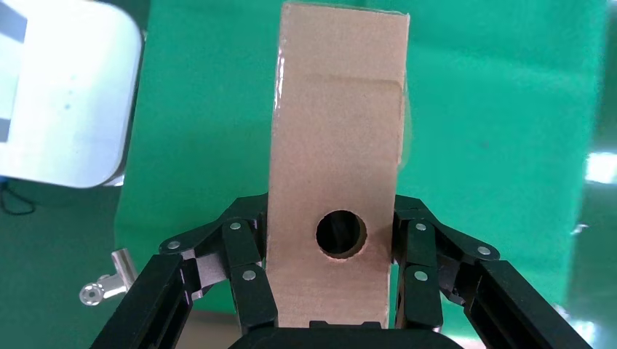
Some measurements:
how far away is point (160, 179) from point (463, 181)
(Unit: mm)
400
How far would I have to move to get from point (70, 253) to point (533, 196) in a straight line (mm)?
634
What depth does the camera see point (70, 253) at (mm)?
433
Guess how far point (49, 272) is from the lens. (Unit: mm)
432
From the camera, how far is point (463, 181) (mm)?
420
How far does the camera sit from point (160, 179) (mm)?
415
How far does the camera sit from point (272, 20) (mm)?
413
